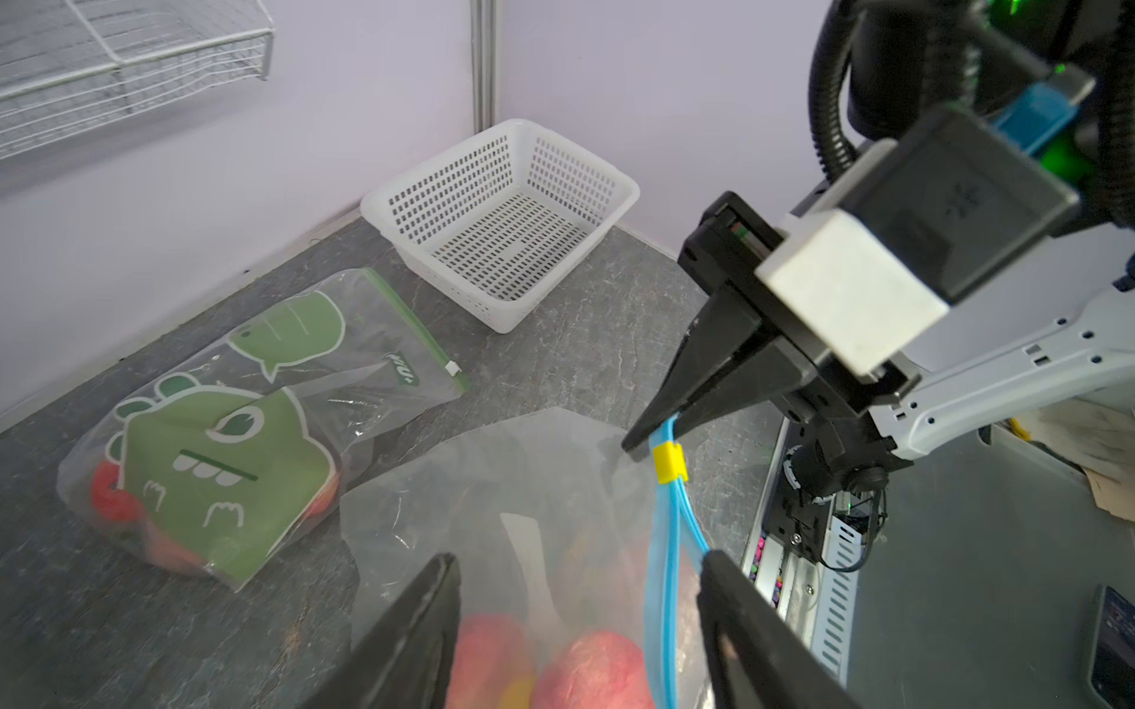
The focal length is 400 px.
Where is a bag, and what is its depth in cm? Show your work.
Pixel: (214, 466)
Endpoints: (194, 355), (329, 513)
Span in pixels = sqrt((329 - 194)**2 + (513 - 355)**2) = 208 px
Actual span ~ 18.9 cm
Distance = focal length * actual span / span in pixels = 400 * 18.9 / 208 = 36.3 cm
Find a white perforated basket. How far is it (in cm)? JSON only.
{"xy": [494, 217], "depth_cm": 69.3}
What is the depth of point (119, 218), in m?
0.432
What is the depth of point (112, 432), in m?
0.328
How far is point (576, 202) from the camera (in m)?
0.703
